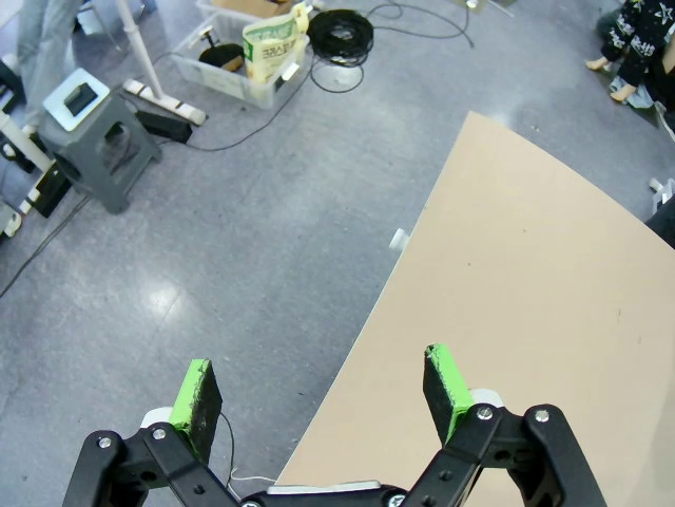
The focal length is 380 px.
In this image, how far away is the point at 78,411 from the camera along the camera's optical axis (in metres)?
1.249

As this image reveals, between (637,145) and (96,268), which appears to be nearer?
(96,268)

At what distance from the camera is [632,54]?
1563 millimetres

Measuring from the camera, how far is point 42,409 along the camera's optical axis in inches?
48.65

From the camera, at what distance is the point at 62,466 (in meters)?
1.174

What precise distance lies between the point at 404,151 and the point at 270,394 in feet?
3.756

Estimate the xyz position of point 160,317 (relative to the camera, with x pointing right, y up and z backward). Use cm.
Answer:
(-72.2, -17.7, -137.1)

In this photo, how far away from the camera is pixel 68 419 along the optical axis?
123.5 centimetres

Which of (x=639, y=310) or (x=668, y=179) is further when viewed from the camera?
(x=668, y=179)

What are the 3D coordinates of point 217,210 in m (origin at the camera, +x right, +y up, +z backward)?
(-0.524, 0.253, -1.497)

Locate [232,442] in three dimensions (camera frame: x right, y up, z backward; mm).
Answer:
(-409, -617, -1253)

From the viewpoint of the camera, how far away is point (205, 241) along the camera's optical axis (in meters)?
1.459

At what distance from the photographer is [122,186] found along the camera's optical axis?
143.8cm

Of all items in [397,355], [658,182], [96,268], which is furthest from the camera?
[658,182]

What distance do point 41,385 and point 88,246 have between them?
673 mm

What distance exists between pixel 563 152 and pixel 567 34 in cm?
123.2

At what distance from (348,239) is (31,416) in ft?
5.451

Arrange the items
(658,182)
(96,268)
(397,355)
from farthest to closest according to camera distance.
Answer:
1. (658,182)
2. (96,268)
3. (397,355)

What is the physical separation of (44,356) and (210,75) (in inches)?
59.31

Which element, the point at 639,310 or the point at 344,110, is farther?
the point at 344,110

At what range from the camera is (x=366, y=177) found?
5.113 feet

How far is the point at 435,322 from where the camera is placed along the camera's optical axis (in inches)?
16.16

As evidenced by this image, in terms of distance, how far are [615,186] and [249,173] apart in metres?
1.860
